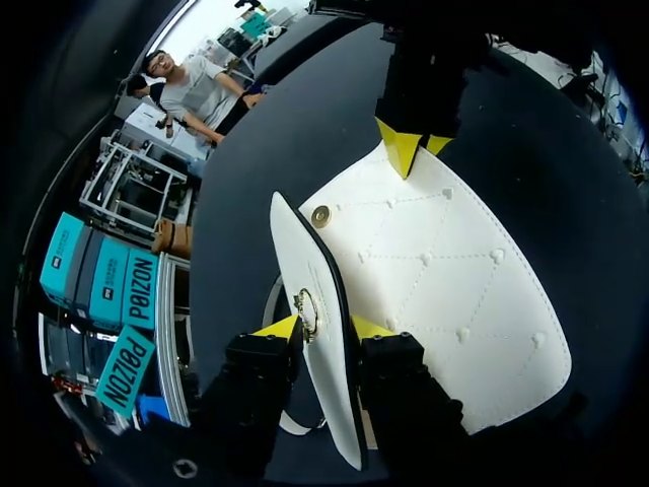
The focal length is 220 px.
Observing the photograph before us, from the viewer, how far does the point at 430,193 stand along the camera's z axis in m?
0.121

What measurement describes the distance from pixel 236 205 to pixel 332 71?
0.324m

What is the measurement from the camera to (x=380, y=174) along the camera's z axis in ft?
0.507

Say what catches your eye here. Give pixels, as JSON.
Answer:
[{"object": "gold clasp", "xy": [306, 314]}]

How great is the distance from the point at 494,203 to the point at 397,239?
0.293 ft

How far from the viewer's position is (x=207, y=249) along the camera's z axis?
0.387 m

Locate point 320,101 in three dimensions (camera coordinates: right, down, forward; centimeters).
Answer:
(-0.5, -23.4, 30.5)

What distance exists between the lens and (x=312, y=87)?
346 millimetres

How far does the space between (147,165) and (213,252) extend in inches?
144.12

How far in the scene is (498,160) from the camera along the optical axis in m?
0.128

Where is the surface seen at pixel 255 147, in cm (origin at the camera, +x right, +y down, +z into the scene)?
(-14.1, -19.3, 39.4)

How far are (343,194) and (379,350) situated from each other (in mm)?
131

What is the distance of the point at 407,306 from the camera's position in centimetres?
11.8

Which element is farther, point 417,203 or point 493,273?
point 417,203

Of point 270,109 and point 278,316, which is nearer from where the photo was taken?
point 278,316

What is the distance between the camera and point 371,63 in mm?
267

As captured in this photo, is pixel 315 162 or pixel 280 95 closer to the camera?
pixel 315 162

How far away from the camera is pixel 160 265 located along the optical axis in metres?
0.731
